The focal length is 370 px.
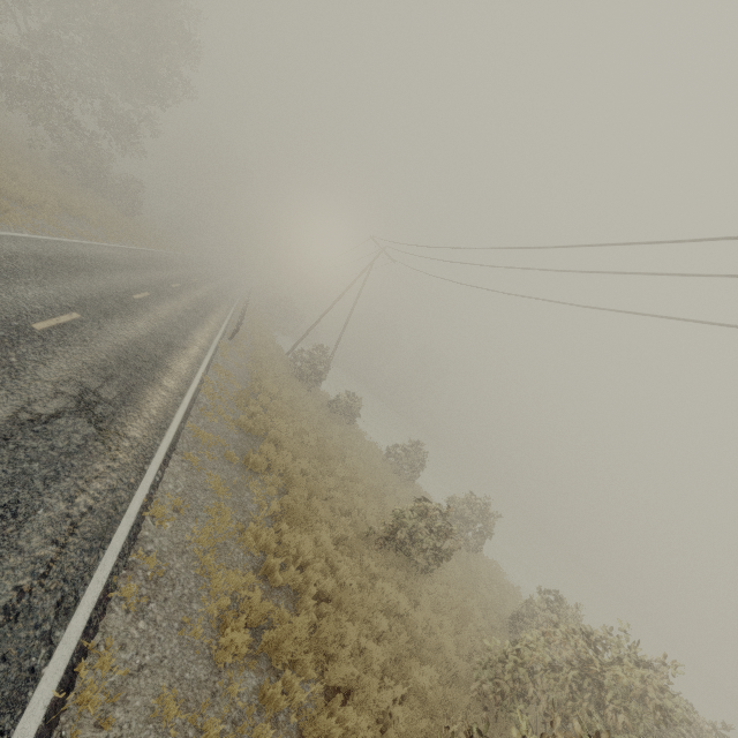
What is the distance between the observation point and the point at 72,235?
17.5 meters

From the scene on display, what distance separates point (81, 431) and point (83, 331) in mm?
4432

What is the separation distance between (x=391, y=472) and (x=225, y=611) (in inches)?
621

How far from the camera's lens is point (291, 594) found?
736 centimetres

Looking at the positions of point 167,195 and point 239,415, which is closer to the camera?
point 239,415

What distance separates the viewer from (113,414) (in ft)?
25.5

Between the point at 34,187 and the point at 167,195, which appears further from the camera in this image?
the point at 167,195

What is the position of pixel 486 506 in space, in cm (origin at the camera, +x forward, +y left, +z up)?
(1770, -562, -661)

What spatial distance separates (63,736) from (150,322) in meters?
13.0

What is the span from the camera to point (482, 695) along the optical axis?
835cm

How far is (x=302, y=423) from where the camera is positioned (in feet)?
54.8

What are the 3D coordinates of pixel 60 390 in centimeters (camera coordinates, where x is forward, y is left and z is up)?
(719, 601, -42)

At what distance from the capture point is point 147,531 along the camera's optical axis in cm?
612

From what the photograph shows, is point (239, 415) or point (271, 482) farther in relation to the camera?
point (239, 415)

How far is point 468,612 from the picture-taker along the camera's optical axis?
452 inches

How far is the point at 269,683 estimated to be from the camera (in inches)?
213

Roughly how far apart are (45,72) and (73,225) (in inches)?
429

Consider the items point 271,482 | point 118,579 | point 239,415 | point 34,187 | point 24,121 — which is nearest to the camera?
point 118,579

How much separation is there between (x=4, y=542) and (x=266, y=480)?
6.38 metres

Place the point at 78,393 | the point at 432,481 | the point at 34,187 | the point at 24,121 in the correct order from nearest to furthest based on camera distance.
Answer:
the point at 78,393 → the point at 34,187 → the point at 432,481 → the point at 24,121
